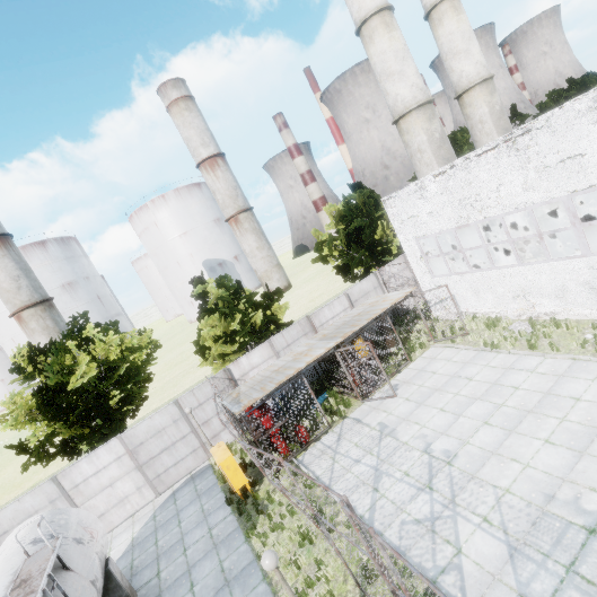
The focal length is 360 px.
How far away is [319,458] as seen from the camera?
14.6m

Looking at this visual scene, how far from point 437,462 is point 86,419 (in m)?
16.9

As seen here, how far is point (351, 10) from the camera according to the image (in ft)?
75.5

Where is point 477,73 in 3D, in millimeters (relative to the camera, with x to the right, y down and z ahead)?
(13118, -16341, 25374)

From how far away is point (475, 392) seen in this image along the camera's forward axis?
13424mm

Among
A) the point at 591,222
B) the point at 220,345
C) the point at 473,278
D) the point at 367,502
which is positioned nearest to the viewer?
the point at 367,502

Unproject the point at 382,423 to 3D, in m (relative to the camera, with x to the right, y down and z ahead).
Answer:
(3.46, 5.13, 14.64)

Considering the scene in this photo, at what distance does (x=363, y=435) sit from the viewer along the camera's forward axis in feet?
47.8

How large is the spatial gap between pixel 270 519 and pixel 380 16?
27.7 meters

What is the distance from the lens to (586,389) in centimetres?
1078

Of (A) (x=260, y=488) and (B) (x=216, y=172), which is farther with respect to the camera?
(B) (x=216, y=172)

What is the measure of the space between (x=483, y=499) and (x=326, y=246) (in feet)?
63.1

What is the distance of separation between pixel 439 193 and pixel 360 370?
31.0 ft

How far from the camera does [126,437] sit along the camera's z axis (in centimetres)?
1806

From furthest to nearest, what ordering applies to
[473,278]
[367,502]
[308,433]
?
1. [473,278]
2. [308,433]
3. [367,502]

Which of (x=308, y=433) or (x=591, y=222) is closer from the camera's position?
(x=591, y=222)

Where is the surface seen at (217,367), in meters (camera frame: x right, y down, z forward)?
(-4.94, 4.26, 22.70)

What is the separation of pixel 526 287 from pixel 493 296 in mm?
1854

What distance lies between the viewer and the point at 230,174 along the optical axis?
6707 cm

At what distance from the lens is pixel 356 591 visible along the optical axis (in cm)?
883

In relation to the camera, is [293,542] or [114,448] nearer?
[293,542]

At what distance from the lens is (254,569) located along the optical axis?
1113 cm

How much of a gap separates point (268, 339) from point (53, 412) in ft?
37.0
